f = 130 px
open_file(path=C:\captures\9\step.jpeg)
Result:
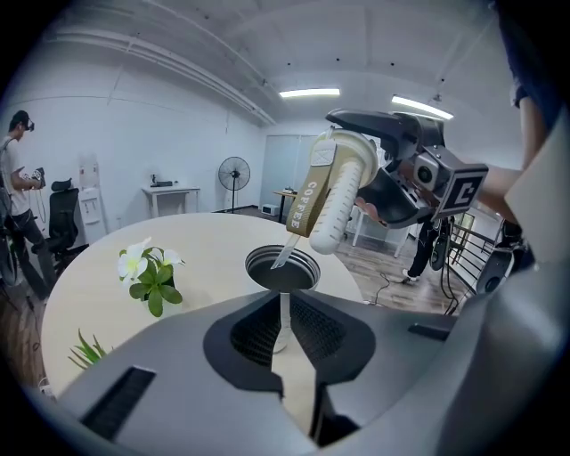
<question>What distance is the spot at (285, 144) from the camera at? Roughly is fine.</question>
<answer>Roughly 3.51 meters from the viewpoint.</answer>
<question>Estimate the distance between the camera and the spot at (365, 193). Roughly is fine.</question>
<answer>It's roughly 0.15 meters from the lens.</answer>
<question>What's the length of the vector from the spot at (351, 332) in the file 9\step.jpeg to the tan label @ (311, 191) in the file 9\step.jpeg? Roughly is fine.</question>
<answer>~0.10 meters</answer>
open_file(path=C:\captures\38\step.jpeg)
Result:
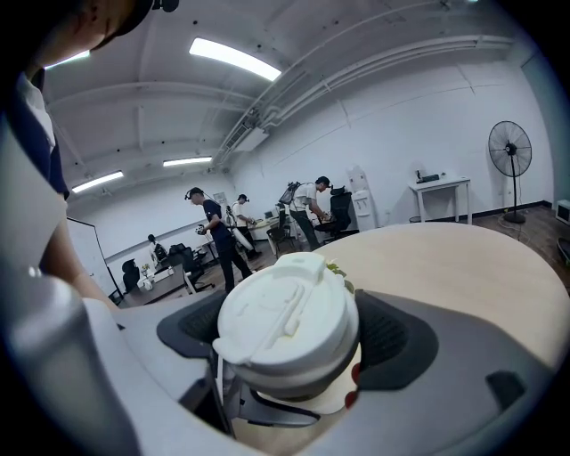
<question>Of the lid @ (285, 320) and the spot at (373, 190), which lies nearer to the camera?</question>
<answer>Should be the lid @ (285, 320).</answer>
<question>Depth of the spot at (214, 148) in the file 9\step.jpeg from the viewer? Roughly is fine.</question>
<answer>Close to 2.47 meters.</answer>
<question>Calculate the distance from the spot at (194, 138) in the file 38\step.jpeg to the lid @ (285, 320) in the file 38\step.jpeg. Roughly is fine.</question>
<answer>3.98 meters or so.</answer>
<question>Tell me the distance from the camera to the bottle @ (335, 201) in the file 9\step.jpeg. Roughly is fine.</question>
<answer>It's about 0.10 meters away.</answer>
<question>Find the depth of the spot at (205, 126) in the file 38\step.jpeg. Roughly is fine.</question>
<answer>Roughly 2.29 meters.</answer>
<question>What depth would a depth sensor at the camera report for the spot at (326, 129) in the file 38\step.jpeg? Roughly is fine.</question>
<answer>It's 2.19 meters away.</answer>
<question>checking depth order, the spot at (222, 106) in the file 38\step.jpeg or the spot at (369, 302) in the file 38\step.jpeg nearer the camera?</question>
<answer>The closer one is the spot at (369, 302) in the file 38\step.jpeg.</answer>
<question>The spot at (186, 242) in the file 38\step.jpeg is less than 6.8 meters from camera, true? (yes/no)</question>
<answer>yes</answer>
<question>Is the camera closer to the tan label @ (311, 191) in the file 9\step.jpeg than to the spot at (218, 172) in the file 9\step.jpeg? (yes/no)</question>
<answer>yes</answer>
